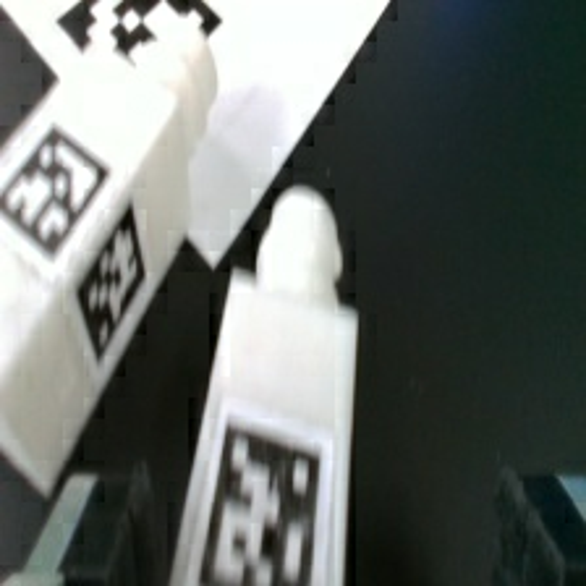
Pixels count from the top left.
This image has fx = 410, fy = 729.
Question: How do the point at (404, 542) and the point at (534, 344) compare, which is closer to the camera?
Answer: The closer one is the point at (404, 542).

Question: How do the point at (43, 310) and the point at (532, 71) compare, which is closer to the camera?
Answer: The closer one is the point at (43, 310).

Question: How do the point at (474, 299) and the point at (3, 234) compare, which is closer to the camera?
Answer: The closer one is the point at (3, 234).

